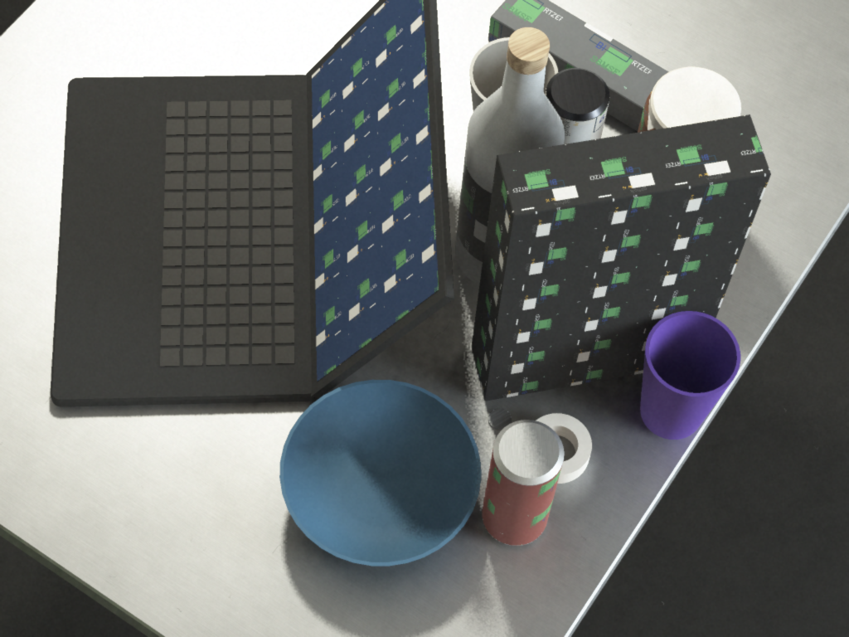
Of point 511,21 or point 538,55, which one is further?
point 511,21

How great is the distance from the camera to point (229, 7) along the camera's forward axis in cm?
169.6

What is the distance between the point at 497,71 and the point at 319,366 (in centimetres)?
31.3

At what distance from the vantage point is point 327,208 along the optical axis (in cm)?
155.3

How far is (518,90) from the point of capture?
1.35 meters

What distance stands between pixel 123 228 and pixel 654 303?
0.47 meters

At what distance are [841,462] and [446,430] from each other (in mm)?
1027

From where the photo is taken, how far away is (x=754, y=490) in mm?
2333

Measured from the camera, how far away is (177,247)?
5.122 ft

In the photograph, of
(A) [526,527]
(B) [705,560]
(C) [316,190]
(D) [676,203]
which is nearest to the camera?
(D) [676,203]

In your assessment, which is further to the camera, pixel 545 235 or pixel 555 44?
pixel 555 44

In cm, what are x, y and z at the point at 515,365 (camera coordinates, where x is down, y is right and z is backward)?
(3.8, 7.3, -146.7)

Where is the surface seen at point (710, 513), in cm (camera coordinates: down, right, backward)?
(24.8, 36.3, -231.6)

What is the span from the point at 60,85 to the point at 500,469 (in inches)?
23.04

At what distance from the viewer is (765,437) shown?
2.37m

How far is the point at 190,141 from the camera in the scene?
1611 mm

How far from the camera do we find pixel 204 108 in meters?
1.63
